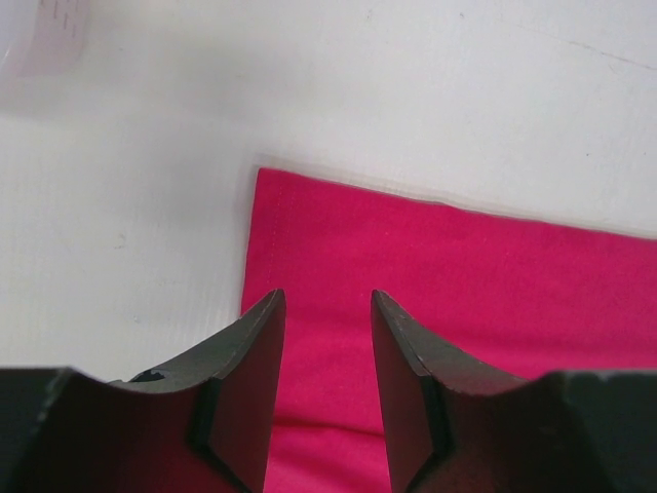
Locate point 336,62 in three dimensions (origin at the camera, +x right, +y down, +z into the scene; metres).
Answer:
(0.002, -0.100, 0.211)

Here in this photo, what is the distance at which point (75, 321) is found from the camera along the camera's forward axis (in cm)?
21.9

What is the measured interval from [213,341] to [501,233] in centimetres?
19.5

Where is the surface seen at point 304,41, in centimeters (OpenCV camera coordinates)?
(-1.4, -11.0, 20.8)

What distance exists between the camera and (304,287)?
0.751 ft

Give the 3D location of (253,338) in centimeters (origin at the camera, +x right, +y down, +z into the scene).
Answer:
(-1.9, 2.0, 9.6)

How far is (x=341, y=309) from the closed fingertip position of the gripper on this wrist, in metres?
0.09

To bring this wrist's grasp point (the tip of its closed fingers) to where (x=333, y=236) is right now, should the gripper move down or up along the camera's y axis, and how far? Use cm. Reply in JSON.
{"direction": "up", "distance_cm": 2.6}

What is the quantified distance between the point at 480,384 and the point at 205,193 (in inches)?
7.20

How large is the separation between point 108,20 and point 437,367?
22.1 centimetres

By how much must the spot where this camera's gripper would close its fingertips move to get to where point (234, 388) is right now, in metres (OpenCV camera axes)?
(-0.016, 0.008, -0.076)

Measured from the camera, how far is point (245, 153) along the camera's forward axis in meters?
0.21

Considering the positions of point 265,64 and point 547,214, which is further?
point 547,214

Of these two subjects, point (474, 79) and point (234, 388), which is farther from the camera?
point (474, 79)

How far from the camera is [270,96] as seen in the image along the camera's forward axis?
0.690 ft

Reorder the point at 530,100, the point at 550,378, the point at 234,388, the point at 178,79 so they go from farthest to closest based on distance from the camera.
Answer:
the point at 530,100 > the point at 178,79 > the point at 234,388 > the point at 550,378

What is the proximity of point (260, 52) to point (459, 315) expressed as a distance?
18.6 centimetres

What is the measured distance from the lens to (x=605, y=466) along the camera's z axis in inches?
1.11

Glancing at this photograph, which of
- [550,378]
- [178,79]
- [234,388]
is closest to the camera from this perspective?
[550,378]

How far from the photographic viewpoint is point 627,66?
0.23 meters

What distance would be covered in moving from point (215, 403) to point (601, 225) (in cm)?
26.5

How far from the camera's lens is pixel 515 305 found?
0.25 metres

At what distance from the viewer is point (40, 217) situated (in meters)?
0.21

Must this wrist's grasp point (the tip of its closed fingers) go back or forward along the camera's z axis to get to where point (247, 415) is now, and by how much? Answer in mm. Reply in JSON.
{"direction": "back", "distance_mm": 65}

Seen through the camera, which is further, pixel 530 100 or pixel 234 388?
pixel 530 100

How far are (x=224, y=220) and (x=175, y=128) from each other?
0.174 ft

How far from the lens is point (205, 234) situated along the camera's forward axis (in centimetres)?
21.9
